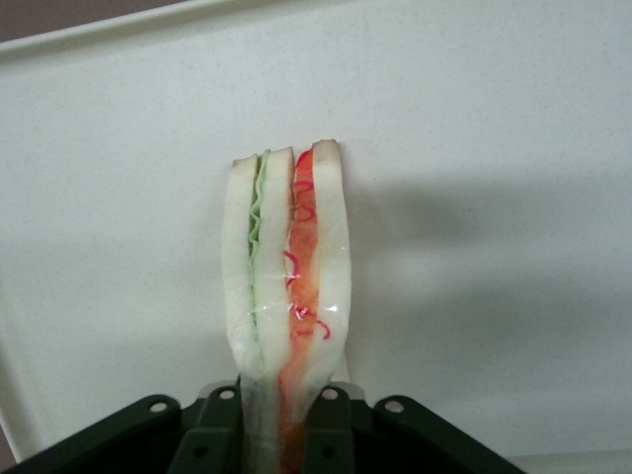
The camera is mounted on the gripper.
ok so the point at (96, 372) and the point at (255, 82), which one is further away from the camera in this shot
point at (96, 372)
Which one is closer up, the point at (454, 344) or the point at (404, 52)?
point at (404, 52)
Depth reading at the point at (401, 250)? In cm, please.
18.5
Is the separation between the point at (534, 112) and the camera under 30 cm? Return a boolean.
True
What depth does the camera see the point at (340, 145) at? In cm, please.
17.6
